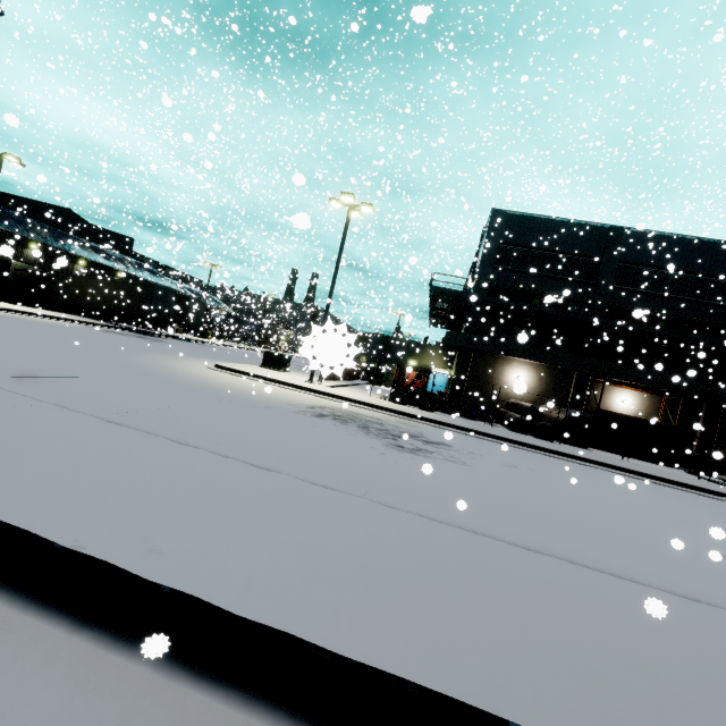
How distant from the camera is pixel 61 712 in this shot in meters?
1.92

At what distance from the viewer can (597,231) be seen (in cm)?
2553

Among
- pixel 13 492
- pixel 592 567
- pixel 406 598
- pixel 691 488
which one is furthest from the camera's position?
pixel 691 488

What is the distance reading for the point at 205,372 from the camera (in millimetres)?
15891

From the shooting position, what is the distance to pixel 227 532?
3.14 metres

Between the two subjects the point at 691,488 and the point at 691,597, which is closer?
the point at 691,597

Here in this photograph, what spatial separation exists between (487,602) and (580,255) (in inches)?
1121

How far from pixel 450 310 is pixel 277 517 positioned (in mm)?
29082

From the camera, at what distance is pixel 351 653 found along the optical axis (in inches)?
84.8

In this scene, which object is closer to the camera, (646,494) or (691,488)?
(646,494)

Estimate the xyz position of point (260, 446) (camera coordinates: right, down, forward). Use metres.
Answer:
(-1.93, 1.57, 6.84)

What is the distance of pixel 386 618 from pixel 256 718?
927 mm

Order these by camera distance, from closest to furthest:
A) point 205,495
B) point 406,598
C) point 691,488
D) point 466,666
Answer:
point 466,666
point 406,598
point 205,495
point 691,488

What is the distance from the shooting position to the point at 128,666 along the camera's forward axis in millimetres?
2248

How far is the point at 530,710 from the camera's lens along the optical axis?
6.70 ft

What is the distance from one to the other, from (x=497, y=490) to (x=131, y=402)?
8085 mm

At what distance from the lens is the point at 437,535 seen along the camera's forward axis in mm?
4074

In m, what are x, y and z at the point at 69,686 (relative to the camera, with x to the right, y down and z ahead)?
(-1.67, 1.84, 2.06)

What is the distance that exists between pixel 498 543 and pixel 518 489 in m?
4.41

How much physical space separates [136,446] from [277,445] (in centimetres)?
287

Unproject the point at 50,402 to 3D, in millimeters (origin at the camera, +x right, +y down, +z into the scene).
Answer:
(-4829, 605, 5609)

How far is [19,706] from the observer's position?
1900 millimetres

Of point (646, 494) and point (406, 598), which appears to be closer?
point (406, 598)
